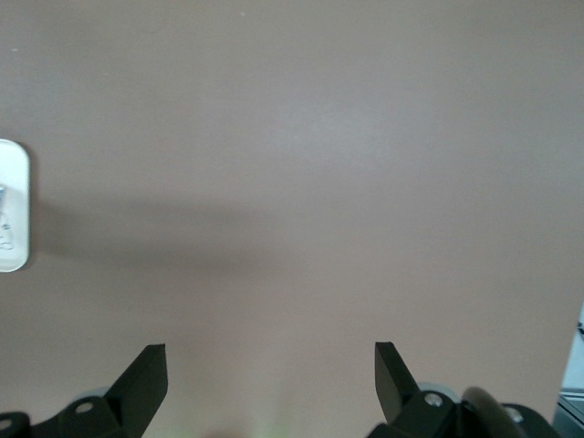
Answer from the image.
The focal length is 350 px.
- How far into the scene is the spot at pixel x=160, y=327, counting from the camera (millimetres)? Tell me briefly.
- In camera coordinates, the spot at pixel x=160, y=327 has a depth of 642 mm.
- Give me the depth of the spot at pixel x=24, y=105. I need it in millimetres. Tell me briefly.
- The spot at pixel x=24, y=105 appears at a camera distance of 563 mm.
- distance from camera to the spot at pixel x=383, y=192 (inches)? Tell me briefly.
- From where the picture was taken, the spot at pixel x=383, y=192 is about 25 in away.
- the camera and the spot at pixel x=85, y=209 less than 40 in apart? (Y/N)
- Y
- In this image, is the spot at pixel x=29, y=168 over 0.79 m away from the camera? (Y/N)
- N
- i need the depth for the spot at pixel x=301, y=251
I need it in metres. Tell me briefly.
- The z-distance from the camera to the spot at pixel x=301, y=251 is 0.63 m.
